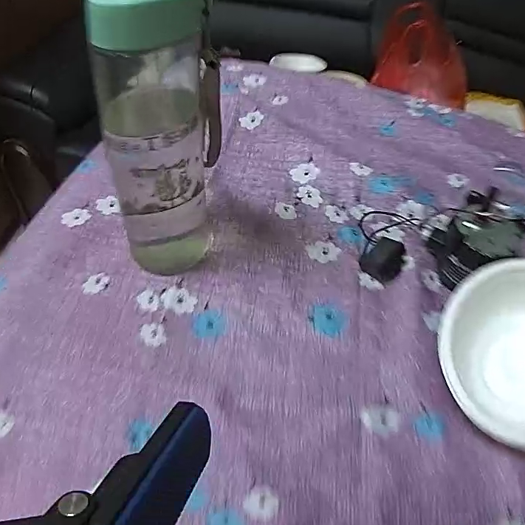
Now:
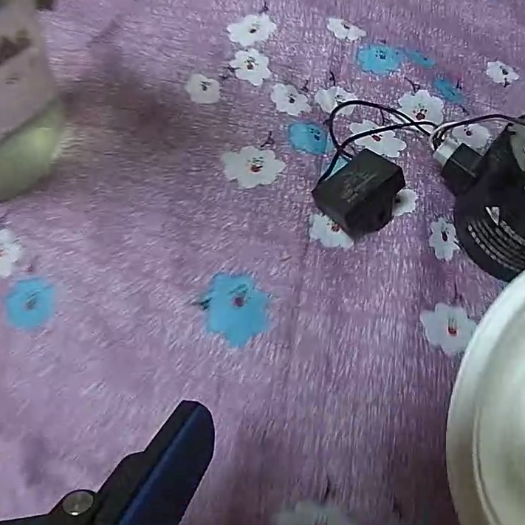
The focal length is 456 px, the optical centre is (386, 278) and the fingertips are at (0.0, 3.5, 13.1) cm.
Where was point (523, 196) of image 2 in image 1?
[466, 247]
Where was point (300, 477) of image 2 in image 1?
[371, 395]
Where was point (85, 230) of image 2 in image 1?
[236, 287]
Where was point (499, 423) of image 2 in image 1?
[470, 362]
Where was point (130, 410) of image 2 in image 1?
[277, 371]
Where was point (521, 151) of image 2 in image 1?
[461, 225]
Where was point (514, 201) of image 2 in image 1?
[463, 252]
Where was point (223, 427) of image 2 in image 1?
[328, 375]
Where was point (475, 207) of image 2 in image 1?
[444, 259]
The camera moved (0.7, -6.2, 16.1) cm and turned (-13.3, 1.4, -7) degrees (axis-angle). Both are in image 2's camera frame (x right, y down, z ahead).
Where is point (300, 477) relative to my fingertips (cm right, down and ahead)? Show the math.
Same point in image 1: (371, 395)
Lens distortion: large, but it has little effect on this depth
Corrected for the turn = (371, 395) rotated by (13.3, -1.4, 7) degrees = (353, 284)
Disparity in y = 284 - 477 = -193 px
Pixels from centre = 284 - 278 = 6 px
Depth = (focal length * move down - pixels from centre * move ahead) / disparity = (456 * (-6.2) - 6 * 16.1) / (-193) = (-2827.2 - 96.6) / (-193) = -2923.8 / (-193) = 15.1 cm
Right of the camera ≈ -3.1 cm
Down from the camera ≈ 7.2 cm
From the fingertips = (right, down, depth) - fingertips = (-3.1, 7.2, 15.1) - (0.0, 3.5, 13.1) = (-3.1, 3.7, 2.0) cm
Would closing now pinch that exact spot? no
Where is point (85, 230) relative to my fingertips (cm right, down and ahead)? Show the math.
Same point in image 1: (236, 287)
Lens distortion: too large to triangulate
Estimated depth ≈ 15.3 cm
Right of the camera ≈ -12.1 cm
Down from the camera ≈ -1.9 cm
From the fingertips = (right, down, depth) - fingertips = (-12.1, -1.9, 15.3) - (0.0, 3.5, 13.1) = (-12.1, -5.4, 2.2) cm
Would closing now pinch that exact spot? no
